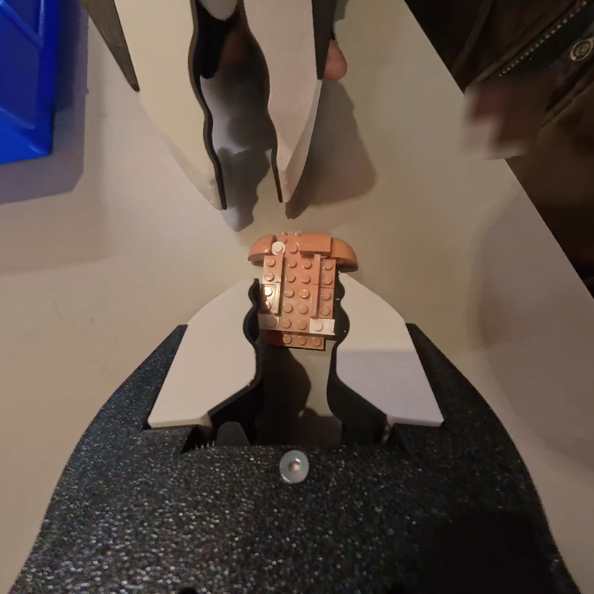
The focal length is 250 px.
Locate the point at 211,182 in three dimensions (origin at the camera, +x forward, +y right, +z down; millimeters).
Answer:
(125, -43, -57)

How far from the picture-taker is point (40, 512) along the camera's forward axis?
0.14m

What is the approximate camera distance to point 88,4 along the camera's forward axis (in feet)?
0.29

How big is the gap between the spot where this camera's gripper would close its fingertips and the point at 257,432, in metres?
0.09

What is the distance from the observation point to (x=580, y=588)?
0.376 ft

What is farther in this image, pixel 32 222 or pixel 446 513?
pixel 32 222

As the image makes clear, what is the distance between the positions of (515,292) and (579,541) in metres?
0.12

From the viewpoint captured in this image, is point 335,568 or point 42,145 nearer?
point 335,568

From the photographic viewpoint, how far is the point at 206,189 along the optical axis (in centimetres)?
12.9

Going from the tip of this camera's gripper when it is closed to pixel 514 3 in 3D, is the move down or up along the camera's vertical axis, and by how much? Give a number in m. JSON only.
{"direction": "up", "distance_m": 0.156}

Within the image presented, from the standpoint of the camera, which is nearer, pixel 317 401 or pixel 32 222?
pixel 317 401

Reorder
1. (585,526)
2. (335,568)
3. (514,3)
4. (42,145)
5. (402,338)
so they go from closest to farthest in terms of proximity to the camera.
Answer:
(335,568)
(402,338)
(585,526)
(514,3)
(42,145)

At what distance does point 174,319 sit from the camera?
152 millimetres

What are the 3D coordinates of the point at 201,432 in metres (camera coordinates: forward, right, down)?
(0.063, -0.024, 0.034)

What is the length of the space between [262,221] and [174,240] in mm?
59

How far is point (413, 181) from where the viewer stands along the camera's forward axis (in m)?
0.15

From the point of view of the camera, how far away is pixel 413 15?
0.623ft

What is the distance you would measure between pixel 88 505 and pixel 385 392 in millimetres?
69

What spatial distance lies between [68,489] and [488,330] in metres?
0.17

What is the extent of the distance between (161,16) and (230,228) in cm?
9.1

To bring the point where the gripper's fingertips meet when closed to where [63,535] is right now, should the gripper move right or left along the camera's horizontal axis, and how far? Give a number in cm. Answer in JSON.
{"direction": "left", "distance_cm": 4.0}

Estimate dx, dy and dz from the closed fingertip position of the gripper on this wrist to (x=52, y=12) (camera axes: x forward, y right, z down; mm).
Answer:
(43, -183, -205)

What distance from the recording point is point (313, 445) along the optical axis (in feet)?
0.44

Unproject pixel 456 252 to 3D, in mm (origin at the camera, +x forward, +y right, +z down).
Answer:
(146, 93, -26)

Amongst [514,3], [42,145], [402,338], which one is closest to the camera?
[402,338]

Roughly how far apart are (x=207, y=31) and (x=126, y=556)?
7.54 inches

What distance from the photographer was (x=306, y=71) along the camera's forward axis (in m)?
0.11
